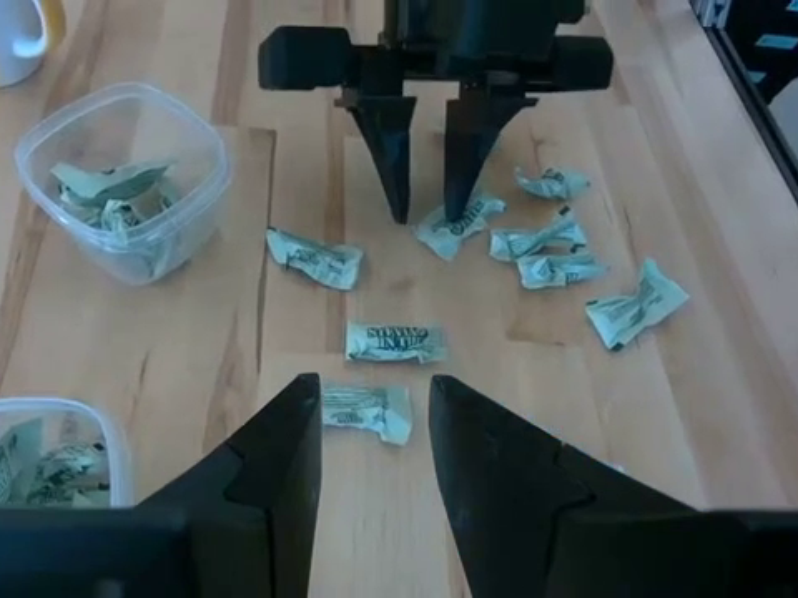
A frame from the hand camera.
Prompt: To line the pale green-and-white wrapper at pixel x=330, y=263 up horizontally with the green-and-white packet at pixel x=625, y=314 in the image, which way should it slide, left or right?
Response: Right.

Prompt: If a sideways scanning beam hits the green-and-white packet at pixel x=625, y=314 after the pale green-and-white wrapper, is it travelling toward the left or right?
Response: Right.

